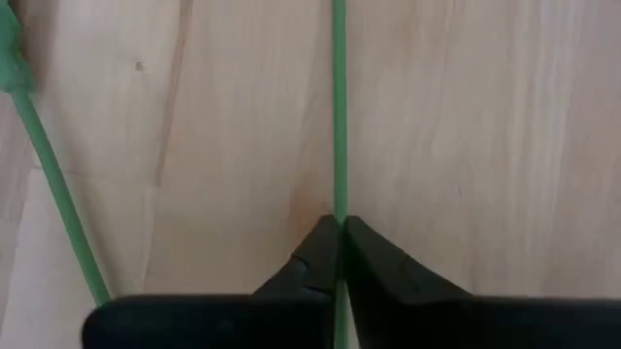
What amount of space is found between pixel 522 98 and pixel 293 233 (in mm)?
96

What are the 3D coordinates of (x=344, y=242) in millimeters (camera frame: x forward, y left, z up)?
(92, -10, -20)

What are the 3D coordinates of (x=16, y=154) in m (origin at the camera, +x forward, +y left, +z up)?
(0.110, 0.104, 0.008)

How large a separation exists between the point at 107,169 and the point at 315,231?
78 mm

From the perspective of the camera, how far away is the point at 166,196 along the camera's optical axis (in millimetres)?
110

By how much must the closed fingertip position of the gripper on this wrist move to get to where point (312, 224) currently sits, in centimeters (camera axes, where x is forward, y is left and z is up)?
(0.2, 1.0, 0.1)

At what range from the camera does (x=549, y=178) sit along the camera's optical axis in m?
0.113

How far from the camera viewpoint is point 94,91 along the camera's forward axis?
0.362 ft

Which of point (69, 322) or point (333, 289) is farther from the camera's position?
point (69, 322)

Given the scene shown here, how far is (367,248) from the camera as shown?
8.1cm

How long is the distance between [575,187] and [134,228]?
6.27 inches

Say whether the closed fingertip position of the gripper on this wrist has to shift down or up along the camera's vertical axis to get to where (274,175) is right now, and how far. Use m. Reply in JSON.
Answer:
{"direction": "up", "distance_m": 0.019}

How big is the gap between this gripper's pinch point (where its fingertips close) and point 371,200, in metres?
0.015

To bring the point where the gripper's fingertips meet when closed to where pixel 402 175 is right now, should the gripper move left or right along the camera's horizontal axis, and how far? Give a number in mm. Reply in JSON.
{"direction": "right", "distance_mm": 21}

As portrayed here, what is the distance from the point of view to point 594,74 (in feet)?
0.371

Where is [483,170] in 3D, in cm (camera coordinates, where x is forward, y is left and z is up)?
(11.2, -6.2, 0.2)

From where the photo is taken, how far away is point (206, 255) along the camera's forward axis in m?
0.110

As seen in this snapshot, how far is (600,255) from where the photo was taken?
113 mm

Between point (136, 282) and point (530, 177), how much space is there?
146 millimetres

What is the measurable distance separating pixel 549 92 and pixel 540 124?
0.012m

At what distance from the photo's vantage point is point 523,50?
4.44 inches

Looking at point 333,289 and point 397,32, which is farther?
point 397,32

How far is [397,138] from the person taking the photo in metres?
0.112

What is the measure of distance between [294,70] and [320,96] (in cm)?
1.3

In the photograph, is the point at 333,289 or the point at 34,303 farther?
the point at 34,303
